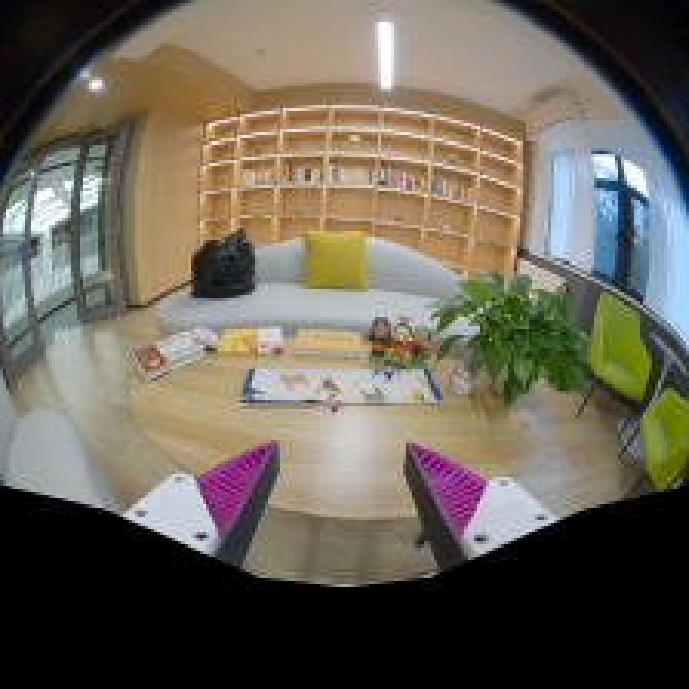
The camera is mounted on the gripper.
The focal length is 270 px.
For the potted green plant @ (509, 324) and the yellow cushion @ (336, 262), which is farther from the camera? the yellow cushion
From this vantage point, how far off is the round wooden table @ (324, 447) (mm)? 491mm
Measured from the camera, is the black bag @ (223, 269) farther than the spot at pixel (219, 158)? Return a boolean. false
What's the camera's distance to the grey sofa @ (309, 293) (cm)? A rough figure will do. 151cm
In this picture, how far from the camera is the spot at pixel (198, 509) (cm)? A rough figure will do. 7cm
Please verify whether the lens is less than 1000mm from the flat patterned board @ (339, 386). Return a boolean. true
